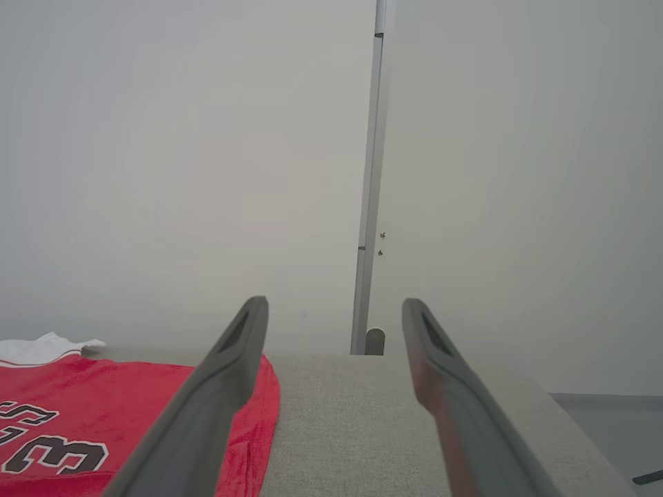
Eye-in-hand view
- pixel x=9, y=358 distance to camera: 426 mm
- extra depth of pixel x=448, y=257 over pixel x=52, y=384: 285 mm
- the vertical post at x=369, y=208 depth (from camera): 598 mm
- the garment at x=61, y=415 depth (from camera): 331 mm
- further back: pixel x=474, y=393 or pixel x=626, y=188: pixel x=626, y=188
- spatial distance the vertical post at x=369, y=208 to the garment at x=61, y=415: 491 mm
